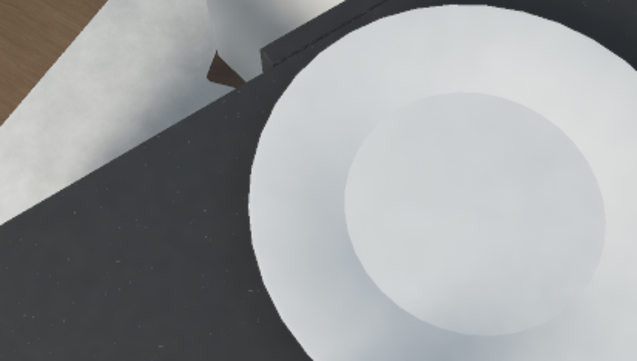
1. What distance is the plate located at (x=485, y=224) from the camera at? Round it.
Approx. 0.40m.
2. Calculate the distance from pixel (x=506, y=168) to the plate located at (x=485, y=224). Round it.
Approx. 0.03m.
3. Of pixel (x=506, y=168) and pixel (x=215, y=13), which one is farther from the camera?
Pixel (x=215, y=13).
4. If I'm looking through this camera, how far away is pixel (x=192, y=219)? Round it.
Approx. 0.40m.
